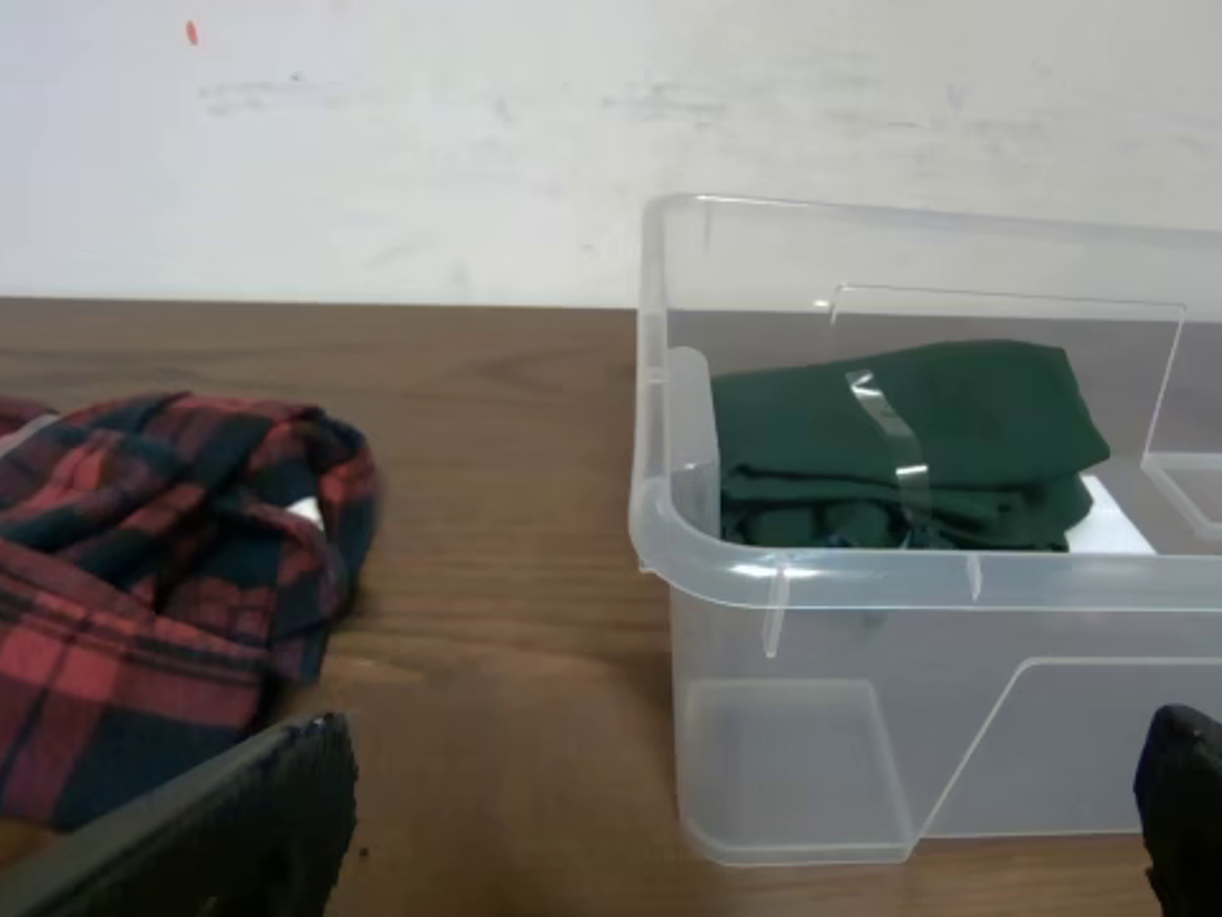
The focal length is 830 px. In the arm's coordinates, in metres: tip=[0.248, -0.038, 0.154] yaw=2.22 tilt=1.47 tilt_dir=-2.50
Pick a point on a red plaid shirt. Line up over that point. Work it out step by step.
Red plaid shirt: at (103, 599)
Spot straight below the gripper: below the image
Offset right in the image ~ -0.181 m
Offset up in the image ~ 0.126 m
Image right, in the arm's axes = (cos(yaw), sin(yaw)) = (cos(2.22), sin(2.22)) = (-0.605, 0.797)
Image up, in the arm's axes = (-sin(yaw), cos(yaw)) = (-0.797, -0.605)
Move = offset right * image right + offset up * image up = -0.181 * (-0.605, 0.797) + 0.126 * (-0.797, -0.605) = (0.009, -0.220) m
New position = tip + move = (0.248, -0.038) + (0.009, -0.220) = (0.257, -0.258) m
Distance to move = sqrt(0.009**2 + (-0.220)**2) = 0.220 m
Already lined up (within 0.02 m)? 0.220 >= 0.02, so no
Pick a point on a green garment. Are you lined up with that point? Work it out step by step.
Green garment: at (917, 436)
Spot straight below the gripper: below the image
Offset right in the image ~ 0.092 m
Offset up in the image ~ 0.252 m
Image right, in the arm's axes = (cos(yaw), sin(yaw)) = (cos(2.22), sin(2.22)) = (-0.605, 0.797)
Image up, in the arm's axes = (-sin(yaw), cos(yaw)) = (-0.797, -0.605)
Move = offset right * image right + offset up * image up = 0.092 * (-0.605, 0.797) + 0.252 * (-0.797, -0.605) = (-0.257, -0.079) m
New position = tip + move = (0.248, -0.038) + (-0.257, -0.079) = (-0.009, -0.117) m
Distance to move = sqrt((-0.257)**2 + (-0.079)**2) = 0.269 m
Lined up (within 0.02 m)? 0.269 >= 0.02, so no
